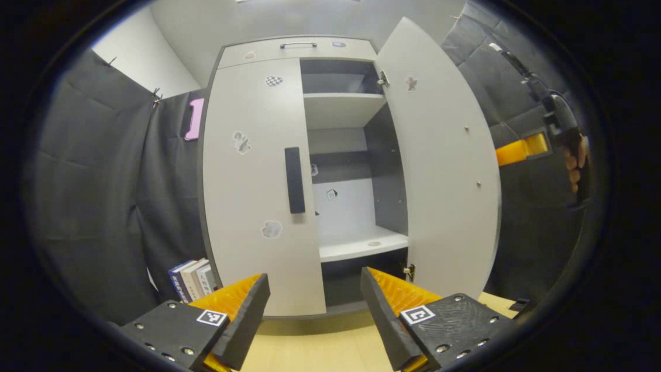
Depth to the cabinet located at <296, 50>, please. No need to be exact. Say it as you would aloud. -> Forty-four centimetres
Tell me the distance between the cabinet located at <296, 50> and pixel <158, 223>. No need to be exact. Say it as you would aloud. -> One hundred fourteen centimetres
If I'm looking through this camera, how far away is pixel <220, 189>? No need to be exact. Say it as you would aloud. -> Thirty-eight centimetres
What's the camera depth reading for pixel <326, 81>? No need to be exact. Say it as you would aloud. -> Sixty-one centimetres
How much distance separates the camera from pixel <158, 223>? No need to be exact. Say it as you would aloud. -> Sixty-eight centimetres
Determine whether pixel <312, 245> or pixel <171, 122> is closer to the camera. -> Pixel <312, 245>
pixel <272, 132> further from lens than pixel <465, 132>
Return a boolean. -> True
